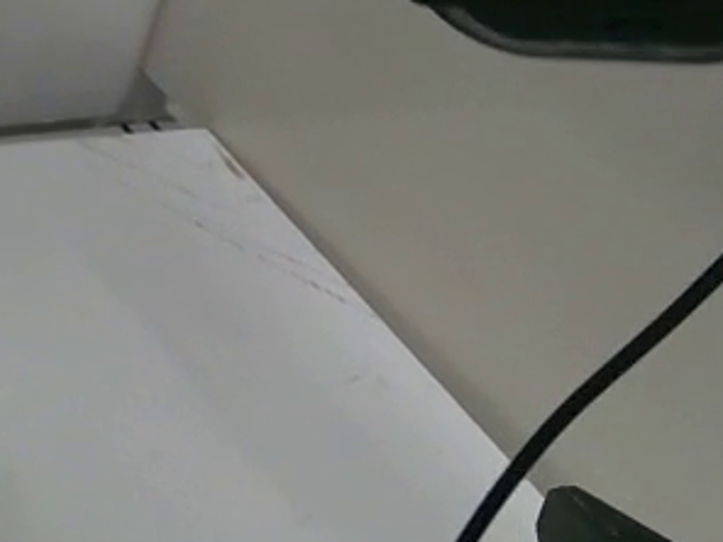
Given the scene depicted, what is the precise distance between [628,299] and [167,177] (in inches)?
14.42

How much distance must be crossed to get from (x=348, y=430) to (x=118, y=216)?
0.773ft

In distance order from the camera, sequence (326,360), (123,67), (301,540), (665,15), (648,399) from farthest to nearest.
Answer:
(123,67)
(326,360)
(648,399)
(301,540)
(665,15)

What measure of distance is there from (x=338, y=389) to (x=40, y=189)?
0.260 meters

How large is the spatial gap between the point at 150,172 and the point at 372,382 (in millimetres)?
250

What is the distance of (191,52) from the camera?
0.848 m

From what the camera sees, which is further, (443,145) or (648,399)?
(443,145)

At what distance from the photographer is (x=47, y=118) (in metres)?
0.869

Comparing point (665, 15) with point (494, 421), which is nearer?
point (665, 15)

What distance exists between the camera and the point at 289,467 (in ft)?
1.885

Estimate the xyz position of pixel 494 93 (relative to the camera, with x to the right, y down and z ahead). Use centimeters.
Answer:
(8.5, -11.2, 64.9)

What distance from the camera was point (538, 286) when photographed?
25.50 inches

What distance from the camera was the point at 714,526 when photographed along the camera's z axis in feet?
1.927

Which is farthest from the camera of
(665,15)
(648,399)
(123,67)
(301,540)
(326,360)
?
(123,67)

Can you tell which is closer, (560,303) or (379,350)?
(560,303)

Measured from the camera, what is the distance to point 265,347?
0.653 m

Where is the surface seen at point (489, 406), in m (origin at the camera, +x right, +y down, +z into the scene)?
(0.090, 0.097, 0.686)

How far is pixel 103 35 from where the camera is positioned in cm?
85.5

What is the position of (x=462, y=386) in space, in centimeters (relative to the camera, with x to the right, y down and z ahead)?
(7.2, 8.4, 69.6)

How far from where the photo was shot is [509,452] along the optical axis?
675 millimetres

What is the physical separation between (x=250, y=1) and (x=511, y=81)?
0.255 m

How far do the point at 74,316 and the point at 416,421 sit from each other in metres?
0.237

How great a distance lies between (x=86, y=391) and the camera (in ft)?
1.828
